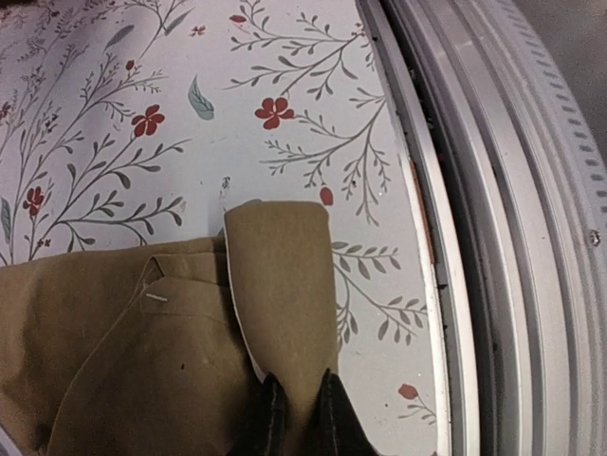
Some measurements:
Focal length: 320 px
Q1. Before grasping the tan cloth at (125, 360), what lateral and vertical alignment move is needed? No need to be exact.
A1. 6 cm left, 0 cm up

